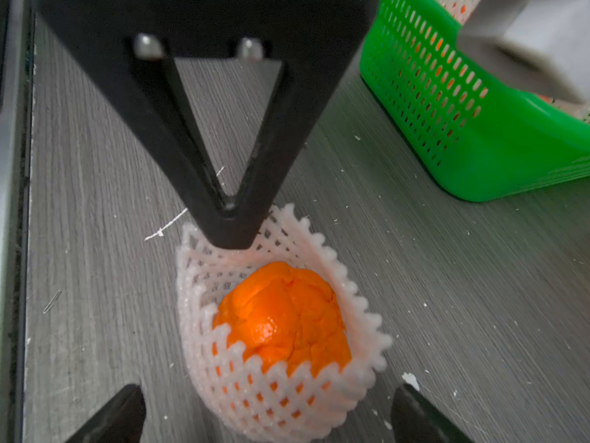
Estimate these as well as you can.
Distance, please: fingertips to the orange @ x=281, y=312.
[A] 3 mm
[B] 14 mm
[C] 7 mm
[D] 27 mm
[D] 27 mm
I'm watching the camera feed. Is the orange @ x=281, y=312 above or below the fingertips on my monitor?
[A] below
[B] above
[B] above
